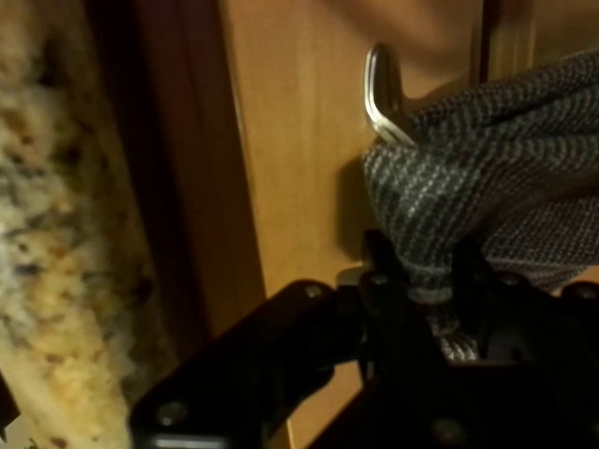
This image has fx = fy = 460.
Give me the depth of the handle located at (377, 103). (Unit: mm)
Roughly 154mm.
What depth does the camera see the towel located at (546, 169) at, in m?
That's 0.149m.
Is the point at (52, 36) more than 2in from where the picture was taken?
yes
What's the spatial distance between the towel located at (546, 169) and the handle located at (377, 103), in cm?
~6.2cm
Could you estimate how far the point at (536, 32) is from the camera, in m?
Looks like 0.226m.
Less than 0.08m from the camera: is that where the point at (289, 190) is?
no
